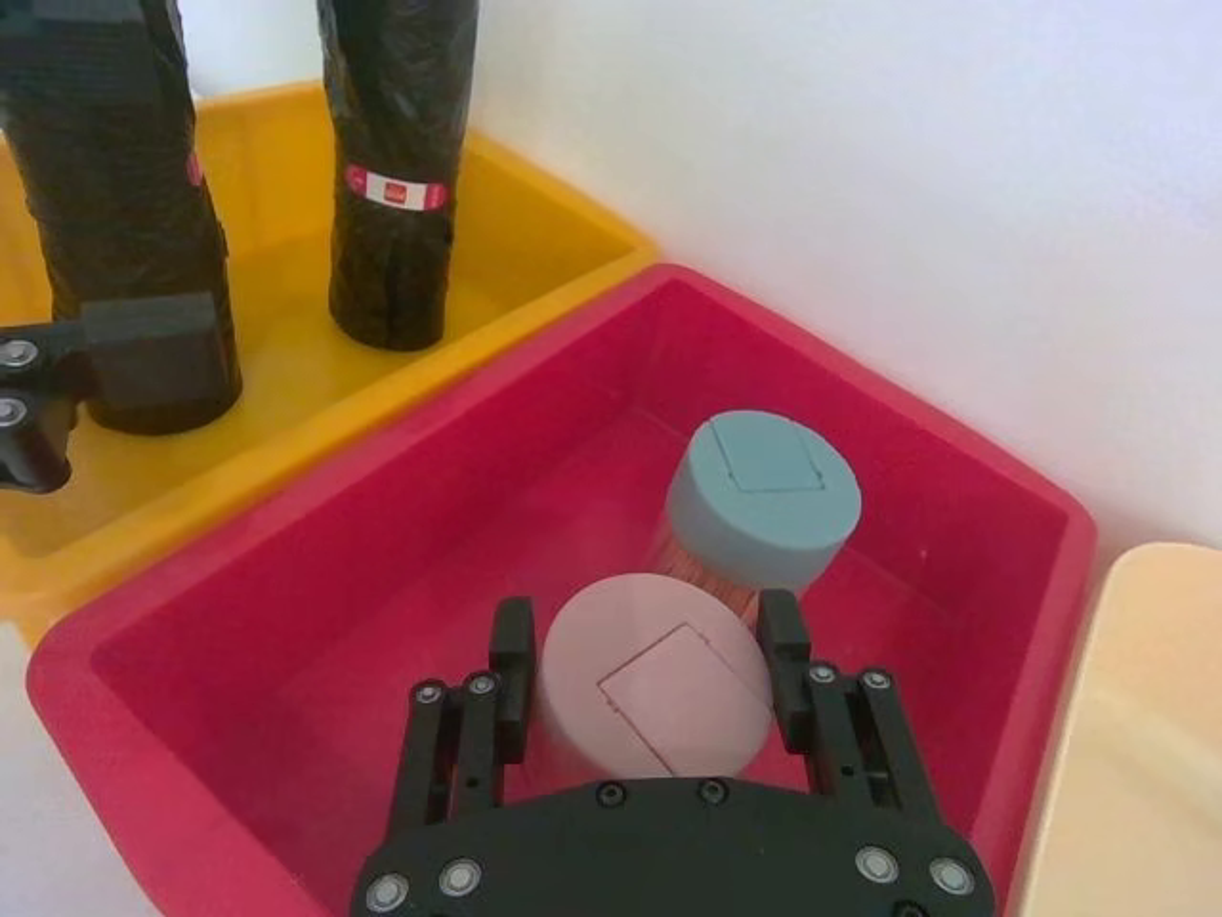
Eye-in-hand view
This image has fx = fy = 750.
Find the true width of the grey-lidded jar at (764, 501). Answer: The breadth of the grey-lidded jar at (764, 501) is about 4.4 centimeters.
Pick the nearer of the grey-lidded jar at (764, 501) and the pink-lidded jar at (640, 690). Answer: Of the grey-lidded jar at (764, 501) and the pink-lidded jar at (640, 690), the shallower in depth is the pink-lidded jar.
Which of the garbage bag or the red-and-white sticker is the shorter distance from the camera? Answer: Of the red-and-white sticker and the garbage bag, the one nearer the lens is the garbage bag.
